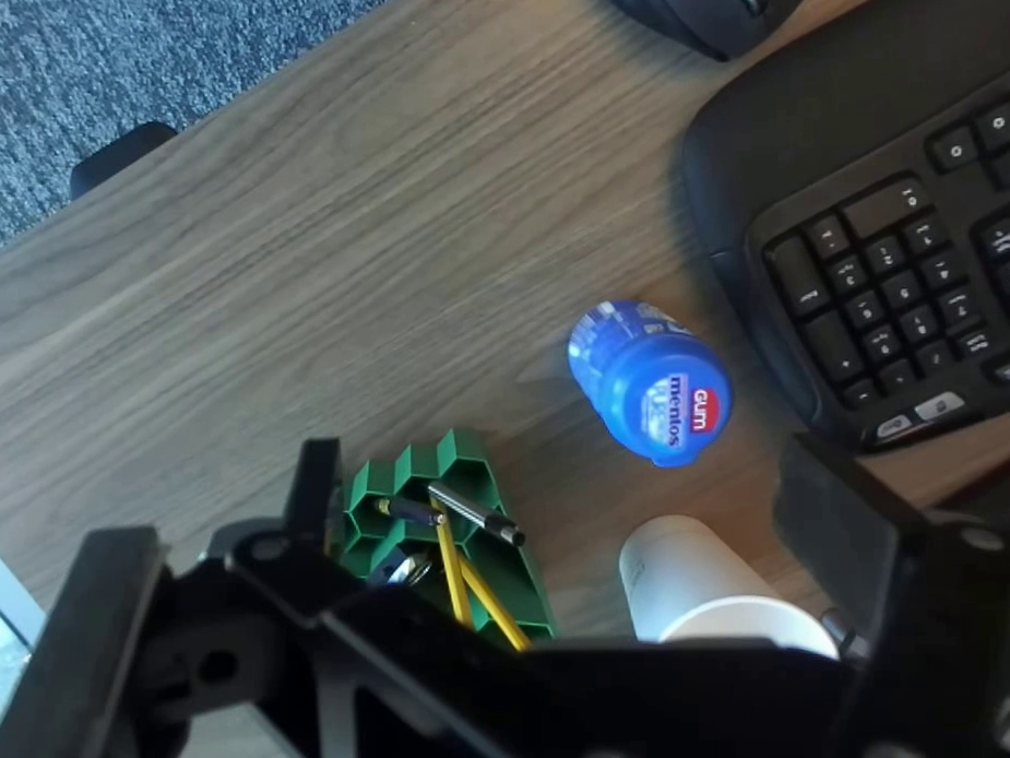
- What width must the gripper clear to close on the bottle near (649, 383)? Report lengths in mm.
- 54 millimeters
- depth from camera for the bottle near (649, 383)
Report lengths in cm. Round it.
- 34 centimeters
